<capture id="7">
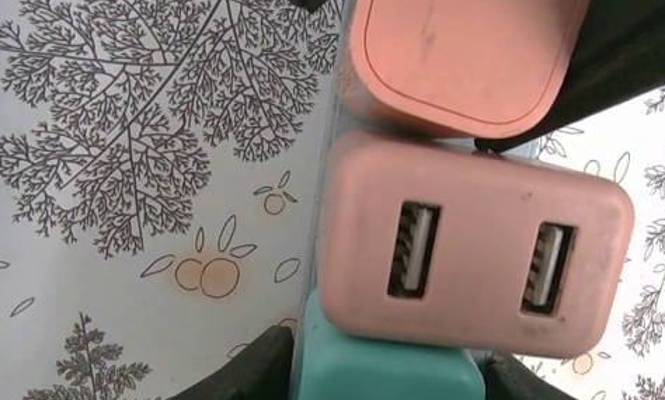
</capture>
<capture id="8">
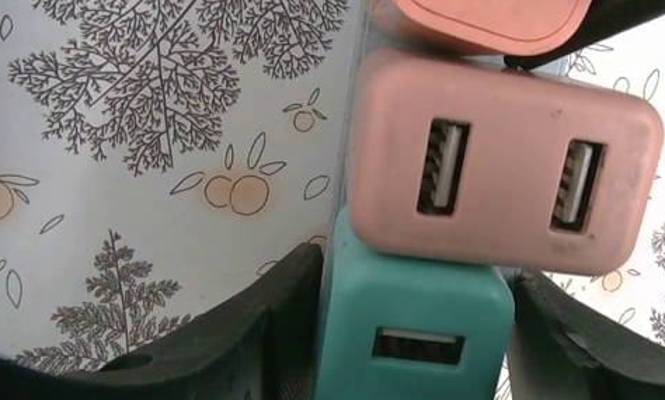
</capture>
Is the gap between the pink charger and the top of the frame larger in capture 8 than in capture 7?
No.
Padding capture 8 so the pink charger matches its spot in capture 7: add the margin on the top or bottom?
Top.
